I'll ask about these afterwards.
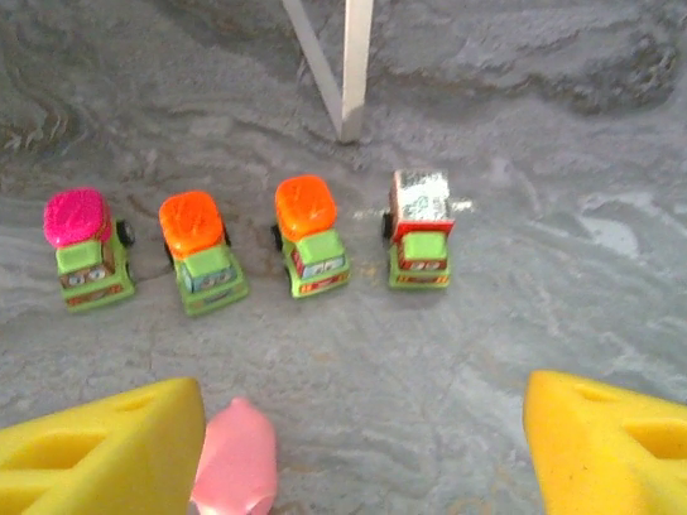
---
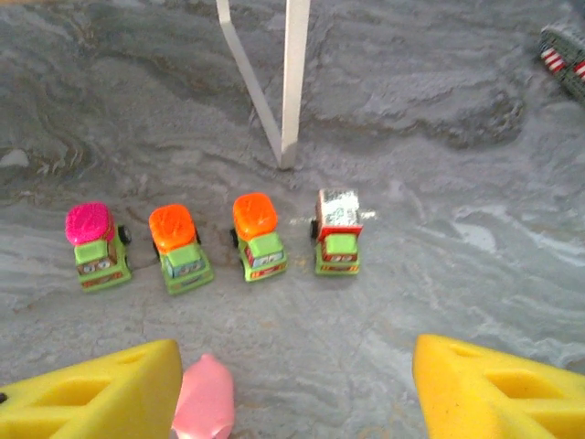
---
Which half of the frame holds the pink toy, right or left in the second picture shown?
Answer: left
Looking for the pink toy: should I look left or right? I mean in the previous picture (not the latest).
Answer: left
